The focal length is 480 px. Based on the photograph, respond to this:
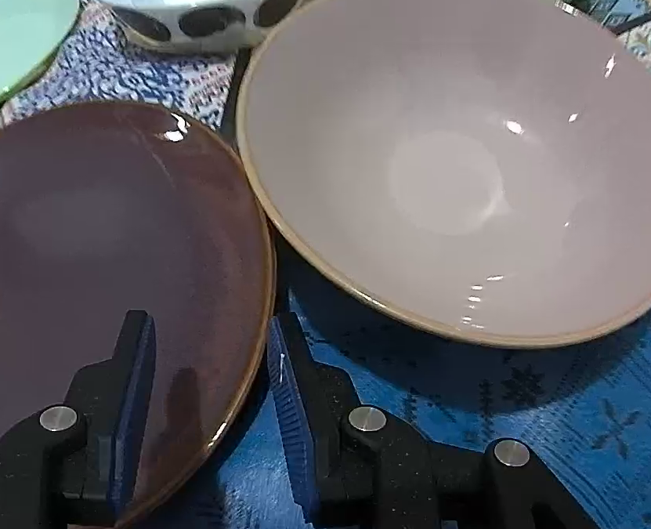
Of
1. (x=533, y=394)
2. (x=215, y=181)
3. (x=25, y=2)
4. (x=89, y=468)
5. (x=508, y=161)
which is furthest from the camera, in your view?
(x=25, y=2)

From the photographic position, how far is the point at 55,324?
150 millimetres

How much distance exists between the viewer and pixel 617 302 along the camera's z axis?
114 millimetres

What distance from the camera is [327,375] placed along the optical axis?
9.7 cm

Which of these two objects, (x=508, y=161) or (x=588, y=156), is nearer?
(x=588, y=156)

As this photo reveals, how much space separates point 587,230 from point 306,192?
99mm

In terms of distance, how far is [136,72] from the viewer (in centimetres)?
22.0

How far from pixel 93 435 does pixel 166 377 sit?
0.06m

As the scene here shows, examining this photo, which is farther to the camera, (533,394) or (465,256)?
(465,256)

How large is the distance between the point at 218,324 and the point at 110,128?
0.10m

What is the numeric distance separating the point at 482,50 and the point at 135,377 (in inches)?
6.99

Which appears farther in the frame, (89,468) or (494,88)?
(494,88)

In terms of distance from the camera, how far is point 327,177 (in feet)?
0.54

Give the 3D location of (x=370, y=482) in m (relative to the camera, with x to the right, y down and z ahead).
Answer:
(0.009, 0.035, 0.073)

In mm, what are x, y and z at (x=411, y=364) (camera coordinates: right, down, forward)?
(27, 30, 144)

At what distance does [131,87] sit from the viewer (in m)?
0.21

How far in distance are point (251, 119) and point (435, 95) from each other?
0.09 meters

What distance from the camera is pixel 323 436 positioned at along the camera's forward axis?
80 millimetres

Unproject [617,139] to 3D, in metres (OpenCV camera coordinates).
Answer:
(0.111, -0.041, 0.151)

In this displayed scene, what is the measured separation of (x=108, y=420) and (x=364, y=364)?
86mm

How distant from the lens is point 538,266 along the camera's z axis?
0.15 metres

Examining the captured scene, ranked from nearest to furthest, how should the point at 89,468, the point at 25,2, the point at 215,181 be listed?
the point at 89,468, the point at 215,181, the point at 25,2

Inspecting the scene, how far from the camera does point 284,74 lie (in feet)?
0.52
